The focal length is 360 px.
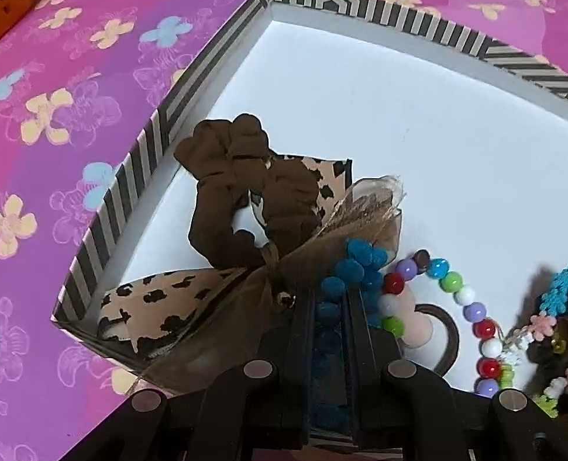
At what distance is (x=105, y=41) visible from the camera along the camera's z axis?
0.224 meters

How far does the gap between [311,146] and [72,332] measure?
13.7 cm

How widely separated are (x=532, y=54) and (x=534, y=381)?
0.256 metres

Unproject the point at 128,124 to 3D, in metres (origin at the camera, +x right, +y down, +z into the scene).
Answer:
(-0.090, -0.059, 0.188)

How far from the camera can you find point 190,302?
117 mm

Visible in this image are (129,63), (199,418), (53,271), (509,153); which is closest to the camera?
(199,418)

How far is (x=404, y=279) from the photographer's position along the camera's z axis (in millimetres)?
140

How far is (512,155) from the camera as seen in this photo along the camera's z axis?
0.177 meters

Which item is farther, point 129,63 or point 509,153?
point 129,63

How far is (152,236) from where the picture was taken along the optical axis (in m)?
0.159

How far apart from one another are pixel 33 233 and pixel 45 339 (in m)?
0.059

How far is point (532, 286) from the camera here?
0.483 feet

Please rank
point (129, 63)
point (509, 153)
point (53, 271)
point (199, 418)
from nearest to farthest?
point (199, 418)
point (53, 271)
point (509, 153)
point (129, 63)

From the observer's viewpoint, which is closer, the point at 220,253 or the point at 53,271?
the point at 220,253

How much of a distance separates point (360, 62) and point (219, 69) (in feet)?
0.285

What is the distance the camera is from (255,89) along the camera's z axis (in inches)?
7.60

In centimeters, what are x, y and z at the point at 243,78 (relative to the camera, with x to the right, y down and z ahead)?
(-2.5, -8.8, 19.7)

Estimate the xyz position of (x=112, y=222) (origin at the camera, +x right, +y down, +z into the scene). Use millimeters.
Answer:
(-70, -2, 135)

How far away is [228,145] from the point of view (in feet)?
0.511

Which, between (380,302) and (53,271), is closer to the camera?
(380,302)

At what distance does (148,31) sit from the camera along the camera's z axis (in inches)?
8.86

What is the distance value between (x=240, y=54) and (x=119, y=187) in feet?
0.373

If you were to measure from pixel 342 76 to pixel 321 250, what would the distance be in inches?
4.74
